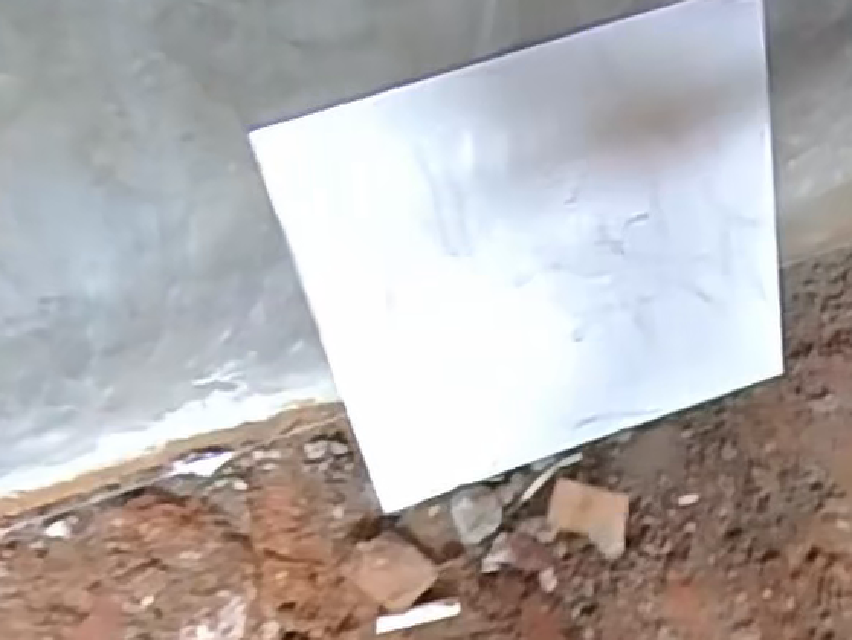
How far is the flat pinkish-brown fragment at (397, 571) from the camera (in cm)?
142.5
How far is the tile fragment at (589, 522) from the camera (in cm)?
141.1
